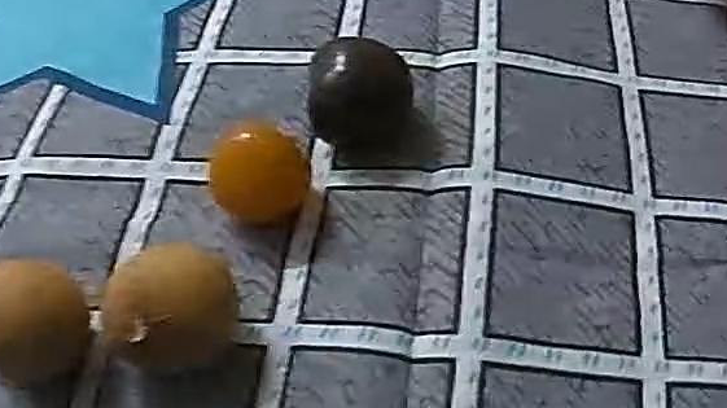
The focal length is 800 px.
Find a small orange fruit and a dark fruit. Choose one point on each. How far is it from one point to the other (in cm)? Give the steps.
Small orange fruit: pixel (254, 167), depth: about 16.6 cm
Dark fruit: pixel (363, 91), depth: about 17.3 cm
Gap across the image: about 3.1 cm
Depth gap = 17.3 - 16.6 = 0.7 cm
Distance = sqrt(gap across the image^2 + depth gap^2) = sqrt(3.1^2 + 0.7^2) = 3.2 cm
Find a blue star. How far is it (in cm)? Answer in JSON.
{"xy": [82, 16], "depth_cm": 22.8}
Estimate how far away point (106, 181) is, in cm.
19.1
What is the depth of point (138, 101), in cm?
20.4
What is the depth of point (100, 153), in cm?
19.5
